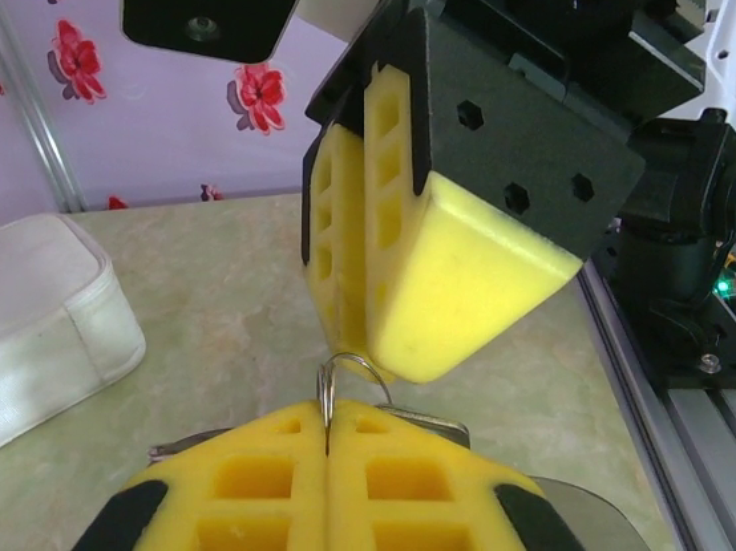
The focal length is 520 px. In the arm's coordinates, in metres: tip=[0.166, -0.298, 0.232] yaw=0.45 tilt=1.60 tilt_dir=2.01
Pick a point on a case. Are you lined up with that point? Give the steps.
Case: at (16, 319)
Where the gripper would land if lowered vertically: below the picture
Gap right in the picture ≈ -0.268 m
Gap up in the picture ≈ 0.246 m
Picture right, in the arm's axes = (cos(yaw), sin(yaw)) = (cos(0.45), sin(0.45)) = (0.900, 0.435)
Picture up, in the arm's axes = (-sin(yaw), cos(yaw)) = (-0.435, 0.900)
Move = gap right · picture right + gap up · picture up = -0.268 · (0.900, 0.435) + 0.246 · (-0.435, 0.900) = (-0.348, 0.105) m
Goal = tip + move = (0.166, -0.298) + (-0.348, 0.105) = (-0.182, -0.193) m
Distance to move = √((-0.348)² + 0.105²) = 0.363 m
Lined up (within 0.02 m)? 0.363 ≥ 0.02, so no
